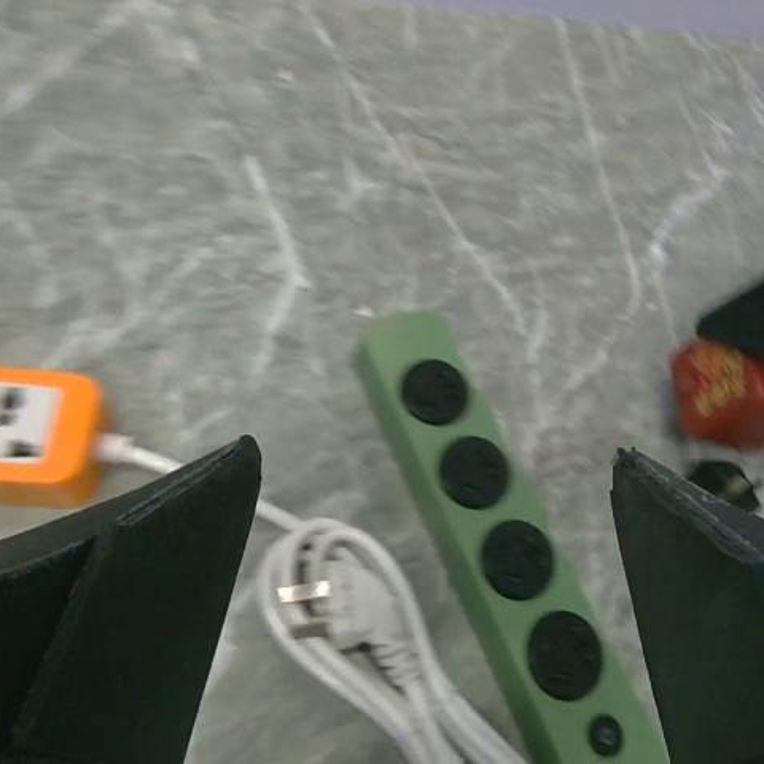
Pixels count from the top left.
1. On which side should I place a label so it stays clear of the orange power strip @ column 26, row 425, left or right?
Right.
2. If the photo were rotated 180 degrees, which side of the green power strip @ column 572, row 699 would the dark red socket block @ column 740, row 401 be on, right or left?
Left.
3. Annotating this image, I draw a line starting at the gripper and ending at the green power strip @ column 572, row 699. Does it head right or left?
Right.
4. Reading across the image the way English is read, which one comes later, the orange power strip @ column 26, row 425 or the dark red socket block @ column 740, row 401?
The dark red socket block.
